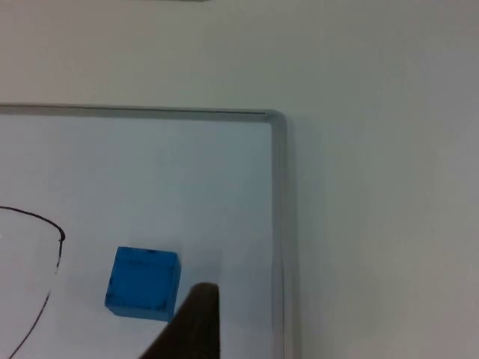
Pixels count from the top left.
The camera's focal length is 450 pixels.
What's the actual width across the blue cube? Measure in centimeters. Round it. Don't use digits.

Six centimetres

